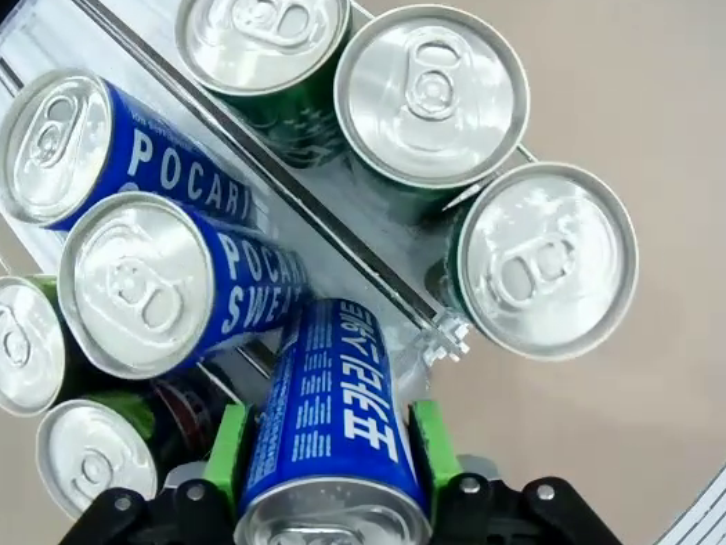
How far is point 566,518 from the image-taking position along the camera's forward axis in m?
0.09

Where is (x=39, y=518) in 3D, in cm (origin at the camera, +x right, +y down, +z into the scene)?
(-23.7, 18.4, 28.1)

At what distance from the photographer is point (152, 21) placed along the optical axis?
262 millimetres

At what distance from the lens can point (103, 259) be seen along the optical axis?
108 mm

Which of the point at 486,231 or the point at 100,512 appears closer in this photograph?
the point at 100,512

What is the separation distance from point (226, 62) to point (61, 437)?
0.14m

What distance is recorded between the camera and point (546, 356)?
0.413ft

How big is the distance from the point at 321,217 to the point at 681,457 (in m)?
0.28

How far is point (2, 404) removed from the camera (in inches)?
5.78

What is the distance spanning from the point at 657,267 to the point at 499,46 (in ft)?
0.68

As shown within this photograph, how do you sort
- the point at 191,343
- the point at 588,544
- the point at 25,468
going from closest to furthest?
1. the point at 588,544
2. the point at 191,343
3. the point at 25,468

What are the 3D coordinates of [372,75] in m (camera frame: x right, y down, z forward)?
(0.003, -0.052, 0.126)

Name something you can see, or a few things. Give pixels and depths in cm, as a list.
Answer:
- blue Pocari Sweat can (332,421): 11.9 cm

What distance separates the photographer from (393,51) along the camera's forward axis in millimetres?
125

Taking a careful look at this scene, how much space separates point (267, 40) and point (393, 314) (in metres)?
0.17

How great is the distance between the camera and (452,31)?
0.12 metres

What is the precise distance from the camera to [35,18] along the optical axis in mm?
263

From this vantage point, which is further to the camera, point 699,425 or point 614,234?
point 699,425
